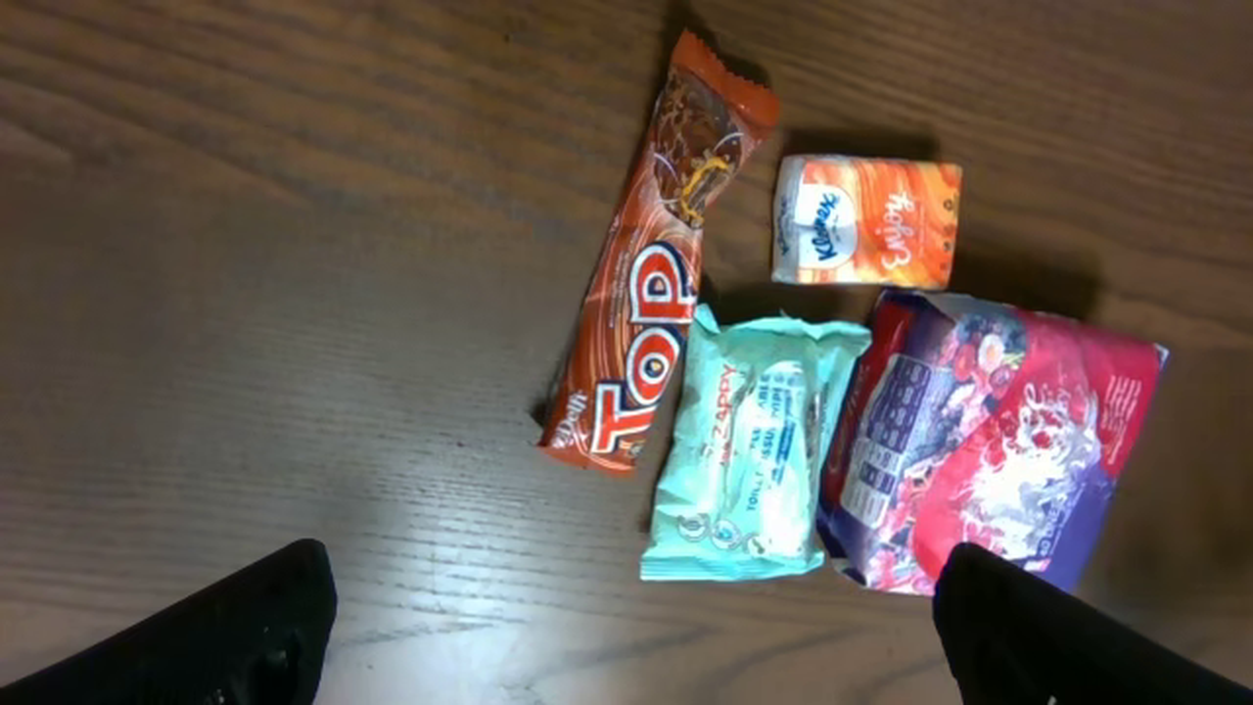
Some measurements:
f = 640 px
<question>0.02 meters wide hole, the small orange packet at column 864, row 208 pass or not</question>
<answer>no</answer>
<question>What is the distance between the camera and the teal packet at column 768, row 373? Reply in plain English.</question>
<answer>It's 0.258 meters away.</answer>
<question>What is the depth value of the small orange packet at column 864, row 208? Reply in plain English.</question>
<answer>It's roughly 0.250 meters from the lens.</answer>
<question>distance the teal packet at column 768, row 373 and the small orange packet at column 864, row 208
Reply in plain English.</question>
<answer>Approximately 0.075 meters.</answer>
